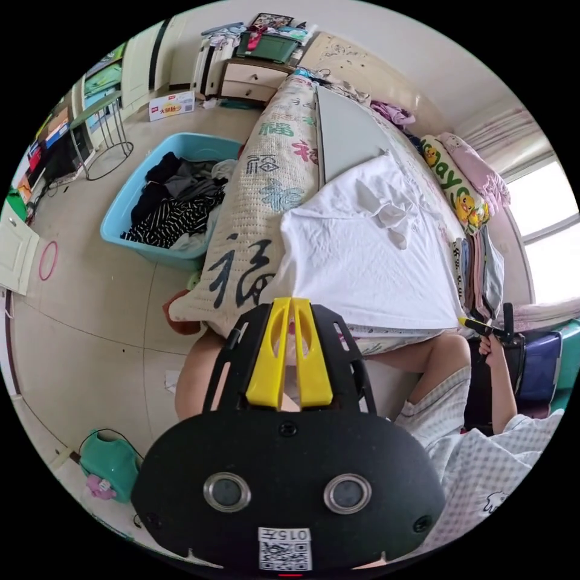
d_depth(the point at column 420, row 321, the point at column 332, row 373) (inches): 10.6
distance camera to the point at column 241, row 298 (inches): 8.2
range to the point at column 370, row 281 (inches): 10.9
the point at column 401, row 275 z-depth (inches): 12.7
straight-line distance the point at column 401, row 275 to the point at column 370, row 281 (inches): 4.4
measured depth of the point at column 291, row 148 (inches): 12.1
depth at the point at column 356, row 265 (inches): 10.6
